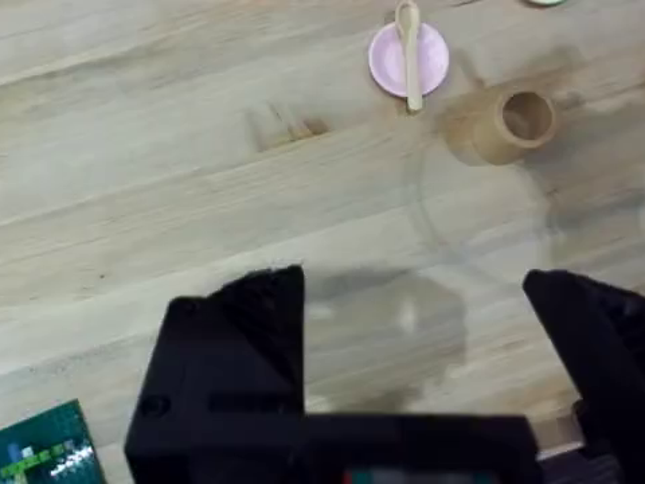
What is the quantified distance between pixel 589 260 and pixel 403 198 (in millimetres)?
190

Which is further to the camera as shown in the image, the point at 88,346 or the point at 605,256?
the point at 605,256

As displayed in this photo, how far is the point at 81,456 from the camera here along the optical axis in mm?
442

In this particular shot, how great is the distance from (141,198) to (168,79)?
12.2 centimetres

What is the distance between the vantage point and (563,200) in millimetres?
491

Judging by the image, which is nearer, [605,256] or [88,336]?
[88,336]

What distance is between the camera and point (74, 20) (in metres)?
0.49

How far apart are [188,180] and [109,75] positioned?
134 millimetres

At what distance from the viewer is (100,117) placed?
1.566 feet

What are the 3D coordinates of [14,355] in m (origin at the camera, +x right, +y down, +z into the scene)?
(-0.291, 0.107, 0.451)

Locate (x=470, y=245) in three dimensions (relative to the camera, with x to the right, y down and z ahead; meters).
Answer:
(0.144, 0.003, 0.482)

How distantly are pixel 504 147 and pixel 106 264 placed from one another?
0.39 metres

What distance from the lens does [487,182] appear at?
48.9 centimetres

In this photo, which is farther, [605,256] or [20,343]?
[605,256]

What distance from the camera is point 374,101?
492 mm

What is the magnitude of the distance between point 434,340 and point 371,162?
18.4 cm

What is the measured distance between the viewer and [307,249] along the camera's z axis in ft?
1.56

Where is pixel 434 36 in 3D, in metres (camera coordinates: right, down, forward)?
(0.111, -0.203, 0.491)

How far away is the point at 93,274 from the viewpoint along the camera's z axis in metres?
0.46

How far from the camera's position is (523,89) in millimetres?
441

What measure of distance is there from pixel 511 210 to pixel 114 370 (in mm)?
412
